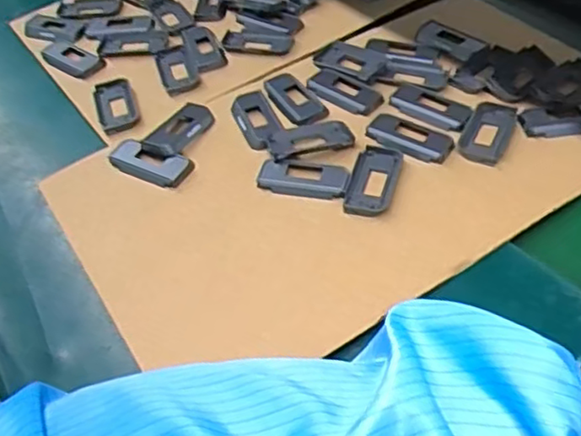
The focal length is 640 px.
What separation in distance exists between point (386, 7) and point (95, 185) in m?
0.382

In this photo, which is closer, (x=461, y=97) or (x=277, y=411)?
(x=277, y=411)

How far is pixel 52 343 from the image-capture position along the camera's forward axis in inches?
18.68

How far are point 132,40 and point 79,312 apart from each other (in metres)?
0.327

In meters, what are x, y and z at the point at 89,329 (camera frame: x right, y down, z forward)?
(-0.151, 0.084, 0.482)

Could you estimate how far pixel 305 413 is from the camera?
0.227 m

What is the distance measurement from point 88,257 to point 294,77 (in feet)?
0.859

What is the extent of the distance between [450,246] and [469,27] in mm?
291

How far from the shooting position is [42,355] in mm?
465

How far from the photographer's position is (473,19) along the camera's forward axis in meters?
0.668

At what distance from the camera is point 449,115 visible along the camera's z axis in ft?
1.871

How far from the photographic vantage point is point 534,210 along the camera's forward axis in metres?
0.496

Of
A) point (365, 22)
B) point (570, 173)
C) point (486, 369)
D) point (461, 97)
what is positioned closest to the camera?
point (486, 369)

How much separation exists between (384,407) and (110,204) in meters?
0.356

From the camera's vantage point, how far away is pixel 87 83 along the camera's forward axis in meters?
0.637

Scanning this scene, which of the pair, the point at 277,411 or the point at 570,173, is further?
the point at 570,173

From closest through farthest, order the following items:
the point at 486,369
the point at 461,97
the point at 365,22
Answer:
1. the point at 486,369
2. the point at 461,97
3. the point at 365,22

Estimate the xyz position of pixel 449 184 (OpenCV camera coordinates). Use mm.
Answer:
(130, -27, 520)

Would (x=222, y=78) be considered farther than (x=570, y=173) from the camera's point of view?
Yes

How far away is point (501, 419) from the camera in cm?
23.0

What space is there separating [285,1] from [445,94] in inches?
8.85

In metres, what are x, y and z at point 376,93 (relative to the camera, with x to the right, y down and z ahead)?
(0.080, -0.117, 0.598)

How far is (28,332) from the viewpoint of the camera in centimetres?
47.8
